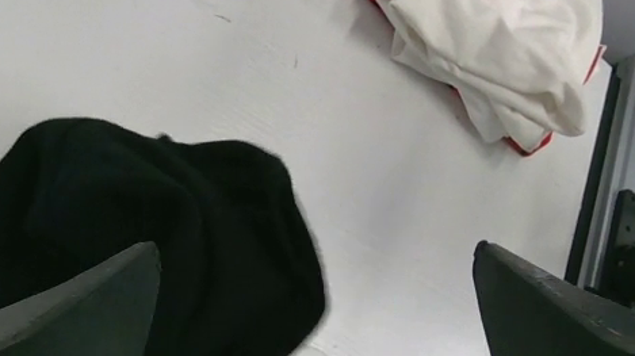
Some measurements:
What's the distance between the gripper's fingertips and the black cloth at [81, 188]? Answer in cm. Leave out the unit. 18.7
